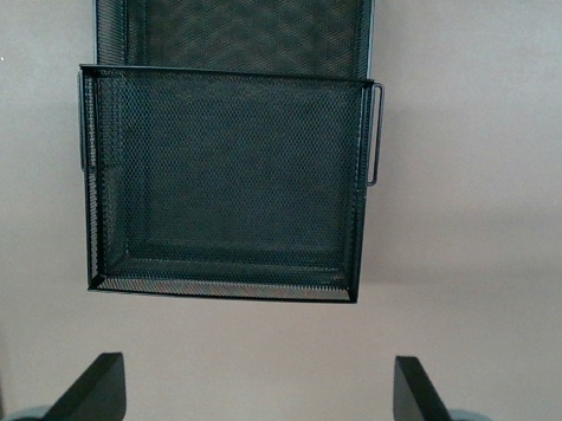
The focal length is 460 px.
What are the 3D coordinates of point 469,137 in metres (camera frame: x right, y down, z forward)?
(0.223, -0.086, 0.532)

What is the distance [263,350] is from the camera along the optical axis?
23.30 inches

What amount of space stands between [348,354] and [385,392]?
73 mm

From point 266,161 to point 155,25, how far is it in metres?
0.198

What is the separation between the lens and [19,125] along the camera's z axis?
54.3 cm

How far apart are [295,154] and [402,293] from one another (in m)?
0.221

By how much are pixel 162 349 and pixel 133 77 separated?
13.64 inches

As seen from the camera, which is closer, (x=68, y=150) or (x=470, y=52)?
(x=470, y=52)

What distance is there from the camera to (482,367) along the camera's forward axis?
1.931 ft

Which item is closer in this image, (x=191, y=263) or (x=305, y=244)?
(x=191, y=263)

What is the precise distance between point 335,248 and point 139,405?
334mm

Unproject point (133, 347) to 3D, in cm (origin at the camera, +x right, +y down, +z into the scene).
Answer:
(-19.0, 17.5, 59.6)

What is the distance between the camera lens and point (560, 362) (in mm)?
584

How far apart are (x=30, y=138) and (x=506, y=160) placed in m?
0.567

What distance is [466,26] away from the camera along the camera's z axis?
1.666 ft

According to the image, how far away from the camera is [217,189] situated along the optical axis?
1.783 feet

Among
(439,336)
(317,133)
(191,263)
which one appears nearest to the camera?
(191,263)

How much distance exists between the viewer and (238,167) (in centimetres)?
53.8

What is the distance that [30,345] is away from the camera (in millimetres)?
599

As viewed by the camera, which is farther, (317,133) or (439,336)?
(439,336)

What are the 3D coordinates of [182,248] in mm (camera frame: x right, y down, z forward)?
(-118, 46, 556)

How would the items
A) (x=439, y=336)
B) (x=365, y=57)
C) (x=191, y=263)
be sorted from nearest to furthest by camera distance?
(x=365, y=57)
(x=191, y=263)
(x=439, y=336)

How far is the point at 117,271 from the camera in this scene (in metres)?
0.451
